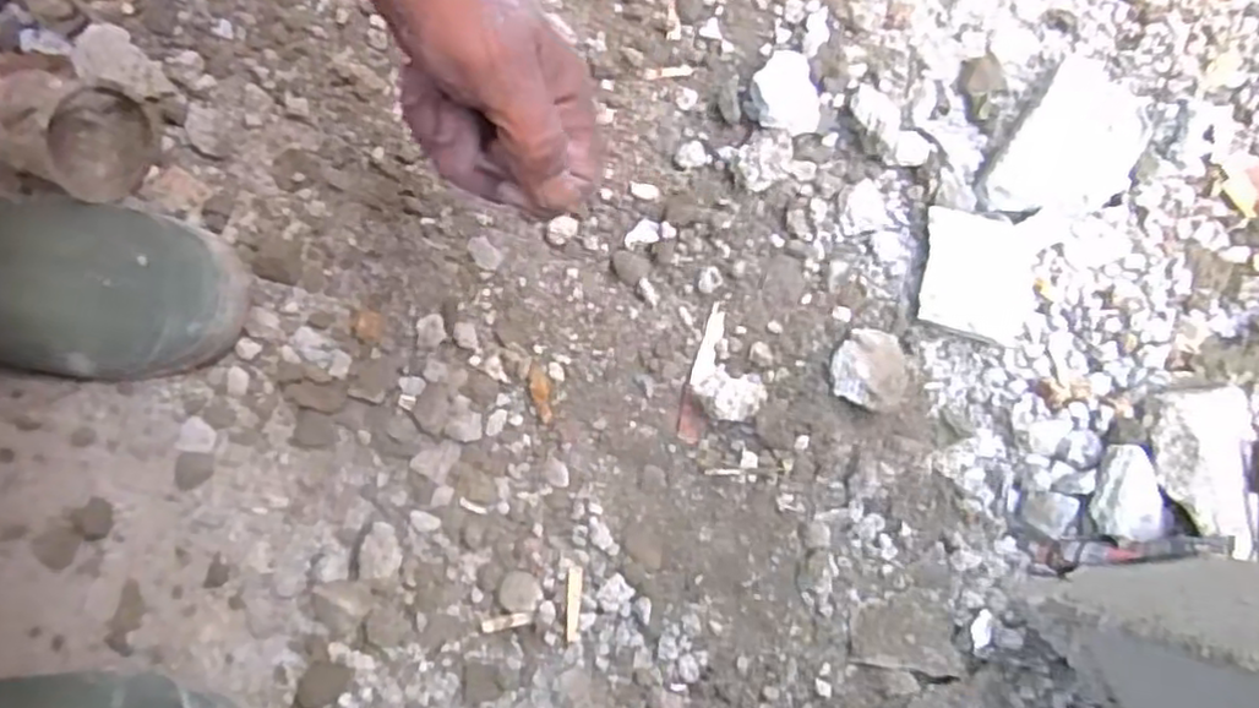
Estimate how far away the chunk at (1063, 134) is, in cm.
55.0
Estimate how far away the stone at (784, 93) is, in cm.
54.8
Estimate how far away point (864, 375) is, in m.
0.50
